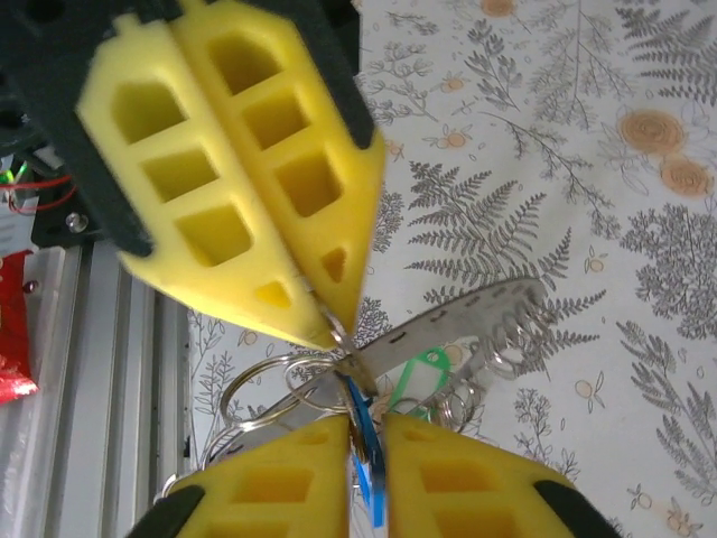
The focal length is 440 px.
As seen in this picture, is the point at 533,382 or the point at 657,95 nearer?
the point at 533,382

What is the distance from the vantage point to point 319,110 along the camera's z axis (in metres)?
0.08

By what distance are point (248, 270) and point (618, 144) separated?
300 millimetres

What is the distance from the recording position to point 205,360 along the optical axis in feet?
0.82

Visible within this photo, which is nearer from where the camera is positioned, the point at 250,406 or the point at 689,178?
the point at 250,406

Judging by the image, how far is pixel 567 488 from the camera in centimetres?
6.2

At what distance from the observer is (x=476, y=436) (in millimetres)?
214

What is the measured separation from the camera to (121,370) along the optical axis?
0.26 metres

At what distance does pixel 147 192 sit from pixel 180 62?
0.02 m

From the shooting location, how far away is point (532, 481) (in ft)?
0.21

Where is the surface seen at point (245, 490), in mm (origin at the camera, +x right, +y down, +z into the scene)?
(-17, 33, 66)

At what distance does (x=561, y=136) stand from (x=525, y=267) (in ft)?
0.36

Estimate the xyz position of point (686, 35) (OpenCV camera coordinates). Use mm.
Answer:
(249, -179, 333)

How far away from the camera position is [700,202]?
26.2 centimetres

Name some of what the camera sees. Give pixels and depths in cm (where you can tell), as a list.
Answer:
- blue key (373,455)
- keyring (512,352)
- green key (420,370): 23.3 cm

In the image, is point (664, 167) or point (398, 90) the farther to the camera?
point (398, 90)

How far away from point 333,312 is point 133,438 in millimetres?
213

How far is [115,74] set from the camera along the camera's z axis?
7.1 centimetres
